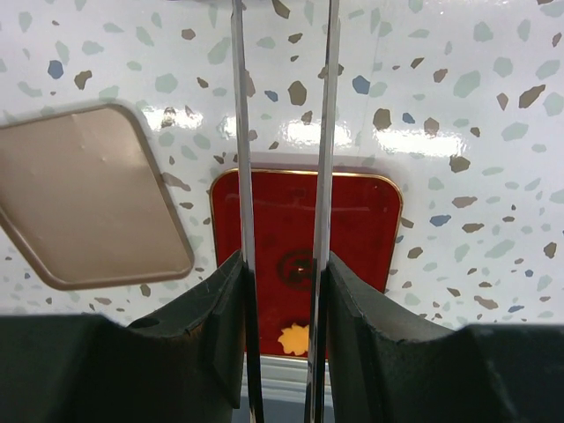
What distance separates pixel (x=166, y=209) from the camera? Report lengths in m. 0.336 meters
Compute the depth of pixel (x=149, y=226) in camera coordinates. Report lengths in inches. 13.7 inches
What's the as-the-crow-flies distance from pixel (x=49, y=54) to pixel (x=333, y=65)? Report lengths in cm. 22.4 centimeters
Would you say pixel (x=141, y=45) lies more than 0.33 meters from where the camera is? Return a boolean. False
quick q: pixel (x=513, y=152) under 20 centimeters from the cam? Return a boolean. False
